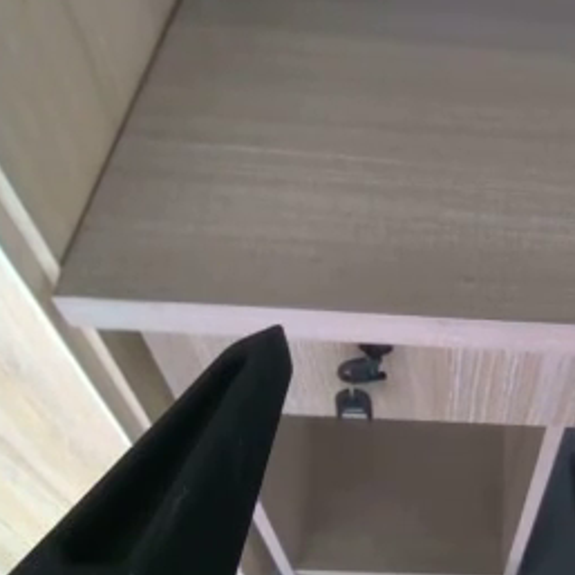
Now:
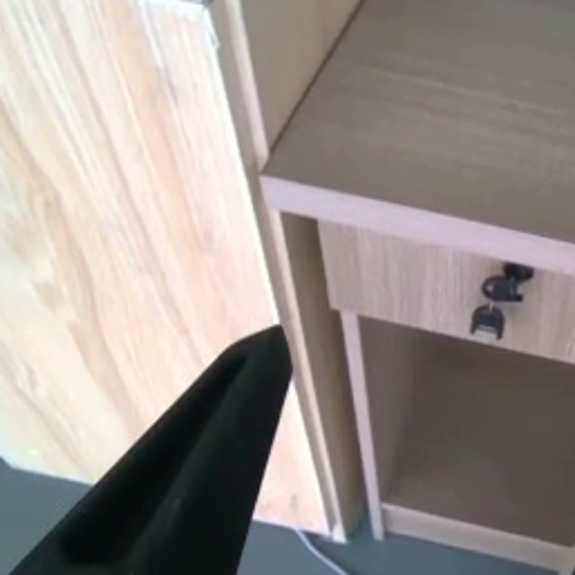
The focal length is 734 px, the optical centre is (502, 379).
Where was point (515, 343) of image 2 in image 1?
[392, 413]
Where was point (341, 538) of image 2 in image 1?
out of view
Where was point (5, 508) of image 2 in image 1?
out of view
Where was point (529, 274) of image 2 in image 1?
[388, 349]
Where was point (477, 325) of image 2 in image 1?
[343, 409]
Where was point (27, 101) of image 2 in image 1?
out of view
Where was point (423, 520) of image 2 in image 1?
out of view
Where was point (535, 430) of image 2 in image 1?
[445, 459]
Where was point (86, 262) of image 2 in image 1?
out of view
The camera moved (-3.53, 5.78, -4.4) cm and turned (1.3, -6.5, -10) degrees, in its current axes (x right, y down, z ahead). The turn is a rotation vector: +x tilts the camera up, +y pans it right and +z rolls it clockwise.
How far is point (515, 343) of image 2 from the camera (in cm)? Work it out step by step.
Same point in image 1: (392, 413)
Lens distortion: small
With the camera's turn undone = (392, 413) rotated by (-1.3, 6.5, 10) degrees = (470, 417)
Shift in y = 417 - 343 = 74 px
Pixels from centre = 417 - 379 = 38 px
Depth = (focal length * move down - pixels from centre * move ahead) / shift = (734 * 5.78 - 38 * (-4.4)) / 74 = (4242.52 - (-167.2)) / 74 = 4409.72 / 74 = 59.6 cm
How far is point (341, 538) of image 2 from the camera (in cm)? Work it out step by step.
Same point in image 1: out of view, so can't triangulate
Depth by eye: about 116.0 cm
